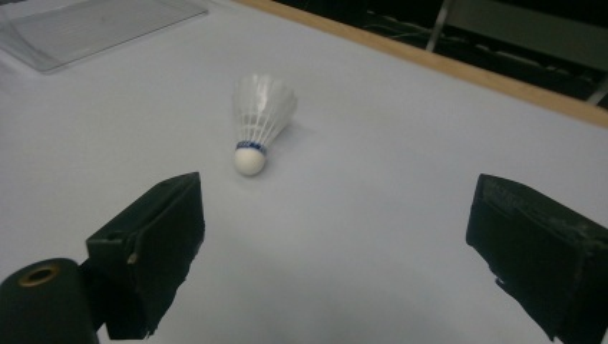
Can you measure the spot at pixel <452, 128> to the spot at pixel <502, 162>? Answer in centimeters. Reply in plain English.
Somewhere around 5.9 centimeters.
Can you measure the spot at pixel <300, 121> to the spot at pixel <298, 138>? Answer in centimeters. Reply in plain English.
Somewhere around 2.7 centimeters.
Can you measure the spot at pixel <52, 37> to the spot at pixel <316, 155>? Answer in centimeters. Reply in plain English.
Somewhere around 37.5 centimeters.
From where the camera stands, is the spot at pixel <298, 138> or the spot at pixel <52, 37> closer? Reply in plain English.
It looks like the spot at pixel <298, 138> is nearer.
